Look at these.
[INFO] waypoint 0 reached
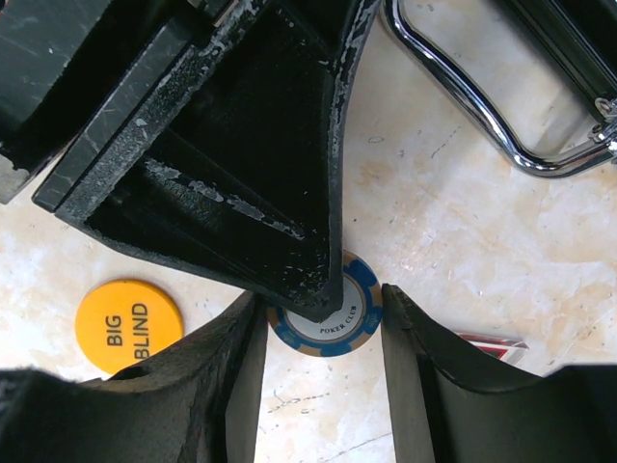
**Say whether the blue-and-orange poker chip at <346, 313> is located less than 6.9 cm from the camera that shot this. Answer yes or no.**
No.

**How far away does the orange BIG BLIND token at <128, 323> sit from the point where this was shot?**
19.8 cm.

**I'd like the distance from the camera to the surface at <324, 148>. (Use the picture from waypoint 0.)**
9.8 cm.

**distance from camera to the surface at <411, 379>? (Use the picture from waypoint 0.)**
9.6 cm.

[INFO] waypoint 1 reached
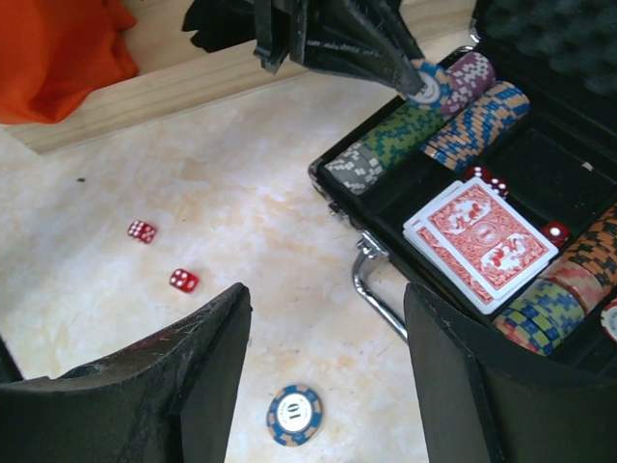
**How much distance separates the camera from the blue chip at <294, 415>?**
31.4 cm.

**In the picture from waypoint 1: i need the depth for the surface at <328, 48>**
25.6 cm.

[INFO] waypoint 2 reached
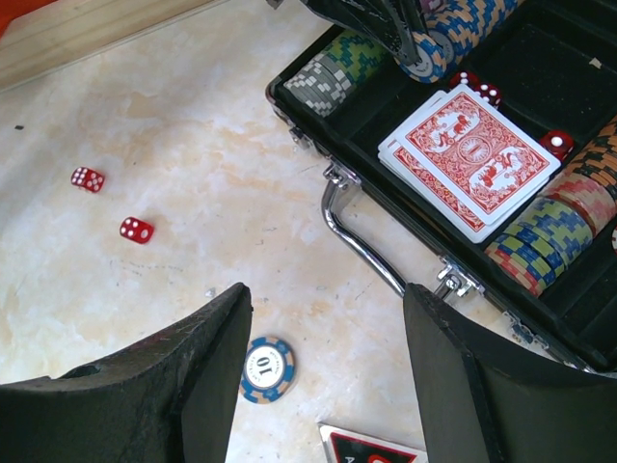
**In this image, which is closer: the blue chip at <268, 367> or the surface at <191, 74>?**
The blue chip at <268, 367>.

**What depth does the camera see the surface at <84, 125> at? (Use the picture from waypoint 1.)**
49.4 cm.

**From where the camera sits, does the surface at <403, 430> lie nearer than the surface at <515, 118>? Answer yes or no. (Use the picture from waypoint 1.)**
Yes.

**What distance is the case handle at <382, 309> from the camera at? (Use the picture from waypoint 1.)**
32.8 cm.

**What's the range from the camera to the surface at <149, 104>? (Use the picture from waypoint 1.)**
48.0 cm.

